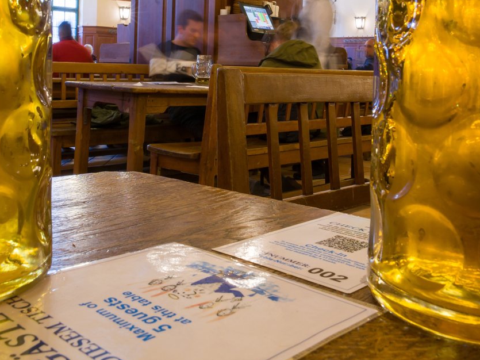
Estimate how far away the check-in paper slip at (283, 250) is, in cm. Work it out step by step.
Edges: (223, 245), (358, 289)
Real size ≈ 12.8 cm
Apparent size = √((358 - 223)² + (289 - 245)²) = 142 px
Focal length ≈ 590 px
Depth = focal length × real size / apparent size = 590 × 12.8 / 142 = 53.2 cm
